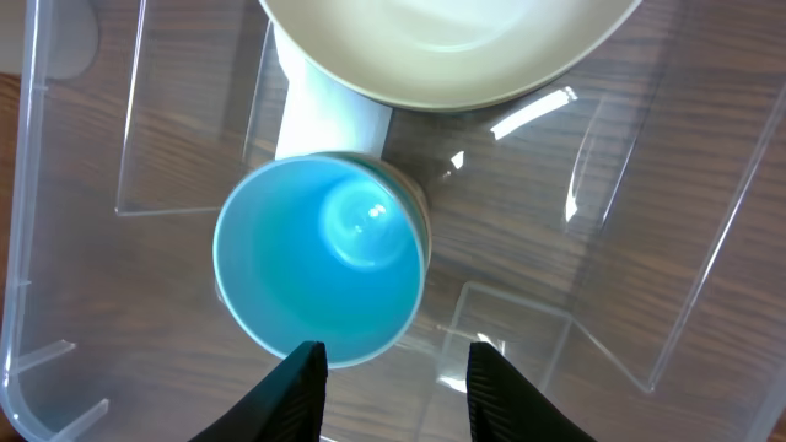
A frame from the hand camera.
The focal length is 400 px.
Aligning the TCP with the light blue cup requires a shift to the left.
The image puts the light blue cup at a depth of twenty-one centimetres.
